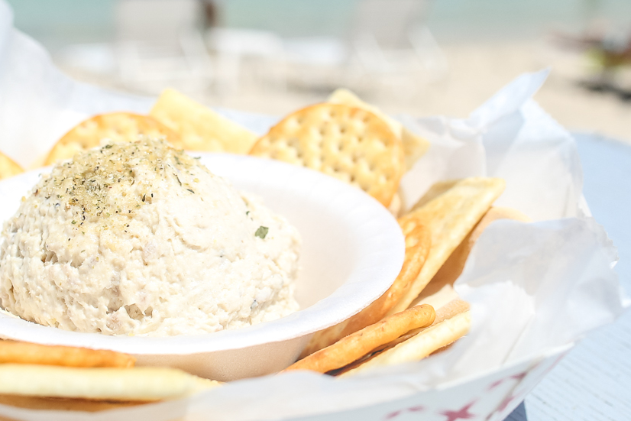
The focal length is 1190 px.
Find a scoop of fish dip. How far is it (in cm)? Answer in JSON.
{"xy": [145, 247], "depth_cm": 29.2}
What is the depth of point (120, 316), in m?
0.287
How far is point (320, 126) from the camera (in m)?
0.368
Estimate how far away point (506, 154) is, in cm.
33.4
